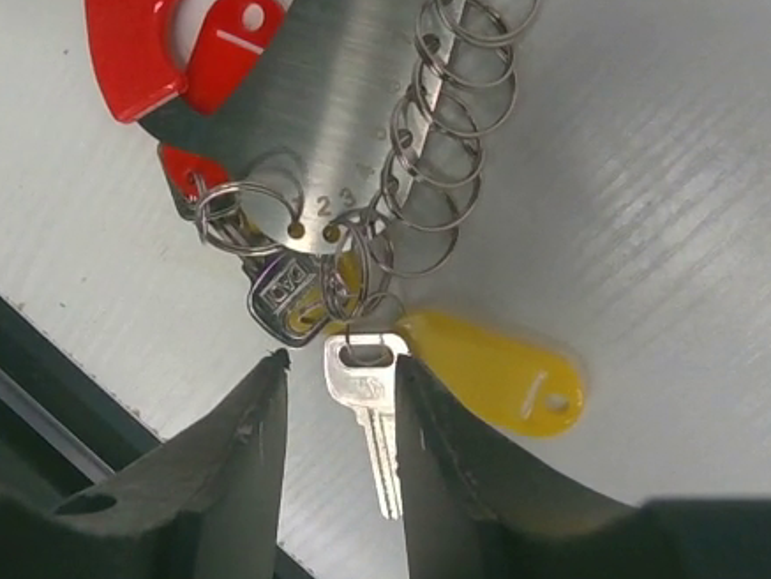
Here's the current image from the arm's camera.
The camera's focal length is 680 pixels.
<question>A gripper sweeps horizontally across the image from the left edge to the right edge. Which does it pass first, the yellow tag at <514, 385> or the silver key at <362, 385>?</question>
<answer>The silver key</answer>
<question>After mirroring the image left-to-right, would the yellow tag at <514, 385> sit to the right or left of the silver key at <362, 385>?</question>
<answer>Left</answer>
